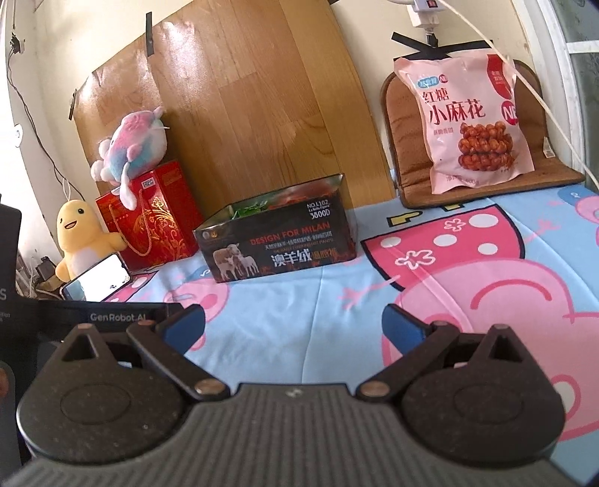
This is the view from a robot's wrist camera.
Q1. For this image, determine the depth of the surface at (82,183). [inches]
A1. 26.3

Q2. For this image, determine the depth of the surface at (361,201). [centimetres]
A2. 53.6

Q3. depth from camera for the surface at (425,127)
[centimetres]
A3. 39.1

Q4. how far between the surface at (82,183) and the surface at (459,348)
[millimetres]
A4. 947

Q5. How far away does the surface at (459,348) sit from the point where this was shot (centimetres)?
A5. 7.6

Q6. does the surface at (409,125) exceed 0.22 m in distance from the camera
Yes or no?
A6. yes

